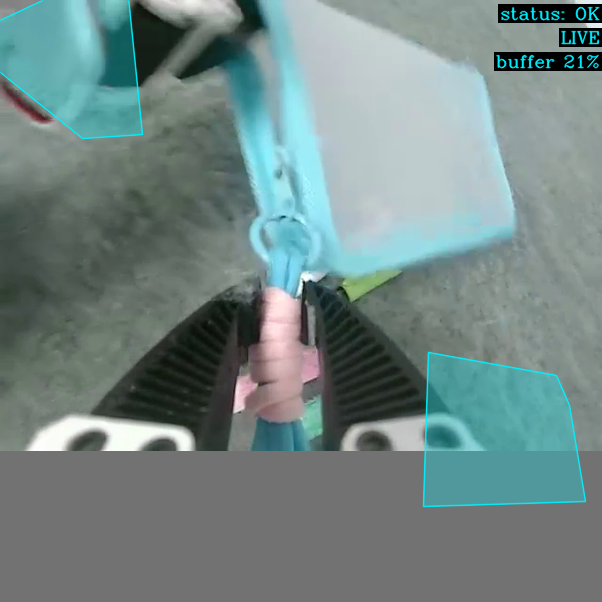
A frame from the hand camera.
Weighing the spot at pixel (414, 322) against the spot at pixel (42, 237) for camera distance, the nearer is the spot at pixel (42, 237).
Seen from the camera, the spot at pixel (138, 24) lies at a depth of 11.5 cm.
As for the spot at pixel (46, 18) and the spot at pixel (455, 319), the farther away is the spot at pixel (455, 319).
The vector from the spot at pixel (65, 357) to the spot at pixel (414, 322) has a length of 19.8 cm.
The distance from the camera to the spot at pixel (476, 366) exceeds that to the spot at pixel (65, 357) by 6.4 cm.
